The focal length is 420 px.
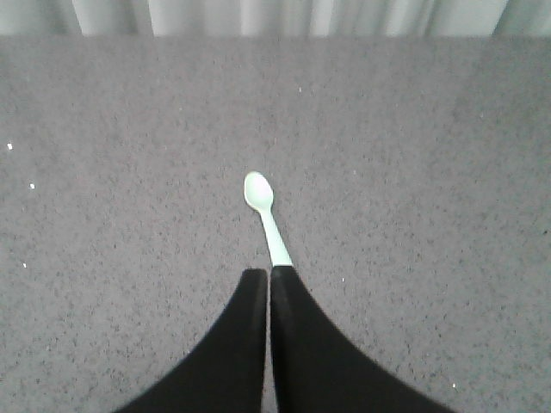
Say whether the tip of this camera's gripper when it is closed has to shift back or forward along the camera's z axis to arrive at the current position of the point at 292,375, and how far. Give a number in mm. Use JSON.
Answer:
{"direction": "back", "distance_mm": 49}

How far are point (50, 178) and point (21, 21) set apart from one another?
34.9 cm

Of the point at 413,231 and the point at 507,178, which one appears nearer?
the point at 413,231

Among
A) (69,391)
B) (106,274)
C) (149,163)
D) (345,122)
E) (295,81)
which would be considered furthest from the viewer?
(295,81)

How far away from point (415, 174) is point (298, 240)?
17.6cm

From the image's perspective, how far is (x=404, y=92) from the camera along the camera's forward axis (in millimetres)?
620

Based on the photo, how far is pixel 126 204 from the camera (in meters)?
0.483

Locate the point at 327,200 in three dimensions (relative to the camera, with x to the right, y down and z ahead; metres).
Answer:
(0.071, 0.014, 0.494)

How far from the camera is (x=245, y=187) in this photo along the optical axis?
19.28 inches

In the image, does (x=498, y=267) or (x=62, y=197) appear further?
(x=62, y=197)

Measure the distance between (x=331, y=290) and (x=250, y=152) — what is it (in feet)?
0.668

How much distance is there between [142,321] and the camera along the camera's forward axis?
401 mm

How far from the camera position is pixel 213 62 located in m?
0.654

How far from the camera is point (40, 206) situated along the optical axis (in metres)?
0.479

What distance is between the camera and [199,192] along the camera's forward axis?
19.51 inches

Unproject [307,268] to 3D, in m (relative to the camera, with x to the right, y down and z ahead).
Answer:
(0.043, 0.083, 0.439)

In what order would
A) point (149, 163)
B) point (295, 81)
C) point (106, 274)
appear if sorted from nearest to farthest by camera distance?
1. point (106, 274)
2. point (149, 163)
3. point (295, 81)

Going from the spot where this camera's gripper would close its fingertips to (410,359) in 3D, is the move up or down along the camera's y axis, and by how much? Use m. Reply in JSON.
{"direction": "down", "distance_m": 0.124}

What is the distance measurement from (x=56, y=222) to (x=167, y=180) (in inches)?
4.97

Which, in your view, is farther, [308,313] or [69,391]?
[69,391]

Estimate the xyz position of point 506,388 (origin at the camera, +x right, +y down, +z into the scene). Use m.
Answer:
(0.208, 0.174, 0.373)

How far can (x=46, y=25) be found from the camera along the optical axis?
709 millimetres

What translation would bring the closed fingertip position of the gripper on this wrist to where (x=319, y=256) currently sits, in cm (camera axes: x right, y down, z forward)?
(5.6, 4.2, 32.7)

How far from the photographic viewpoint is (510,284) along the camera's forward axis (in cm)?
43.4

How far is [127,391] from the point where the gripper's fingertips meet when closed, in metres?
0.306

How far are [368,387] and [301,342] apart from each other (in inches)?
0.68

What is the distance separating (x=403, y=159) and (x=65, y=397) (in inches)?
17.25
